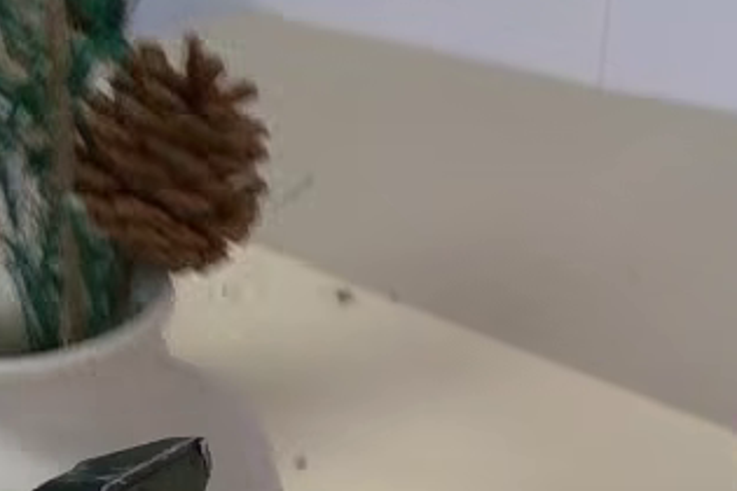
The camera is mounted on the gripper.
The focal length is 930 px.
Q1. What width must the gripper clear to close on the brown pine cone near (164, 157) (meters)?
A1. 0.034 meters

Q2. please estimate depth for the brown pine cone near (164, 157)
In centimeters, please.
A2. 15.6 centimeters

